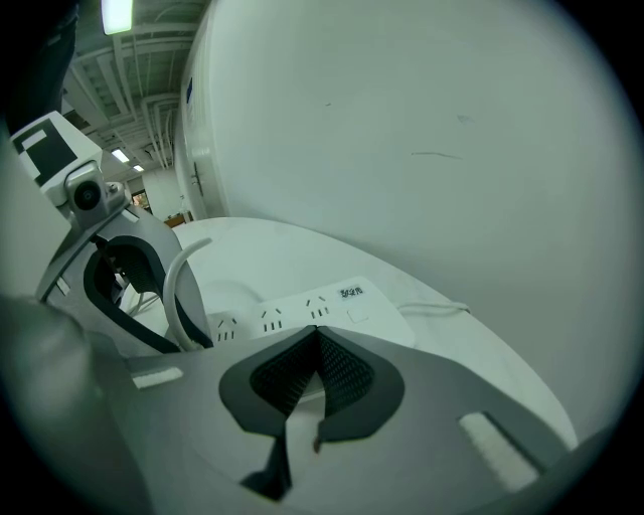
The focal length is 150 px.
Query: Depth check: which is nearer the camera, the spot at x=398, y=334 or the spot at x=354, y=272? Reply in plain English.
Result: The spot at x=398, y=334 is closer.
Query: Is the distance from the camera to the power strip seen at x=303, y=307 smaller than the distance from the camera to the spot at x=416, y=194?
Result: Yes
Query: Depth to the spot at x=394, y=330, please. Roughly is fine. Reply in plain English.
Result: It's 12 cm away.
Query: Find the distance between the spot at x=440, y=308 and the camera. Roughly is fine. Reply in plain English.
Result: 15 cm or so.
